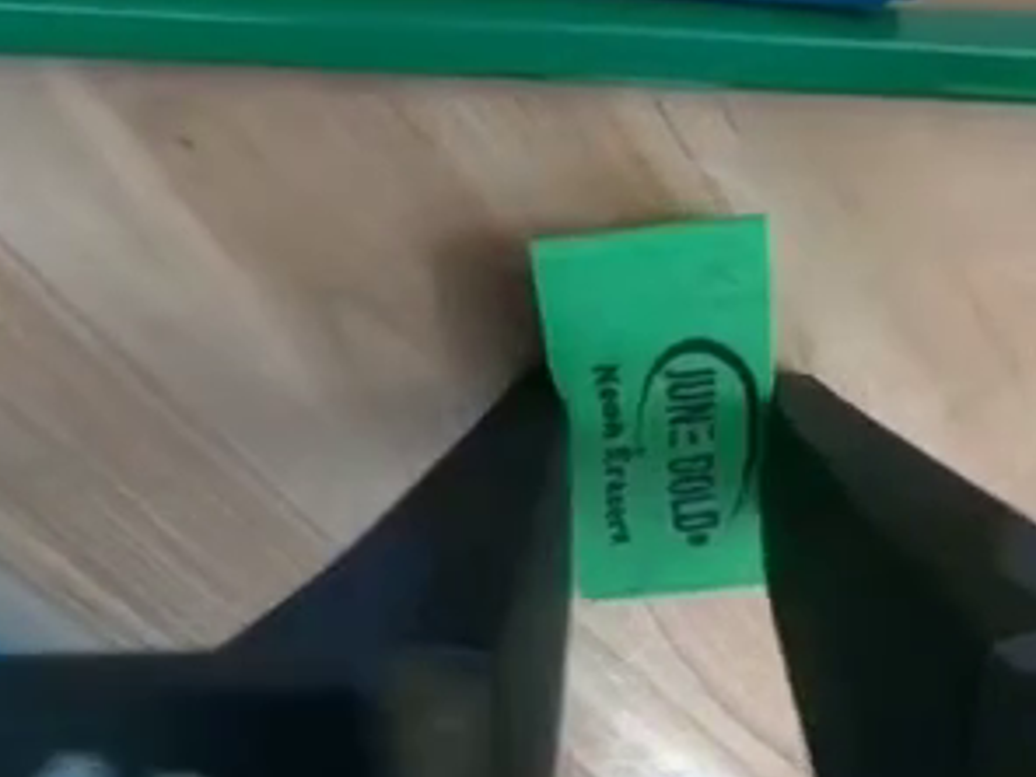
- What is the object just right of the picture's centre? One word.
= Eraser
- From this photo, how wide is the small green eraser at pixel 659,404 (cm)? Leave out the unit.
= 2
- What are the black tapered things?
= Gripper fingers
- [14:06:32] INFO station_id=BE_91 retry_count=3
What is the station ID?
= BE_91
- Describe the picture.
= A dark two-fingered gripper holds a green eraser with black printing above a pale wood-grain surface, with a long green strip along the top.
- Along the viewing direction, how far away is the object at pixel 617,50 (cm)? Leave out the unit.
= 8
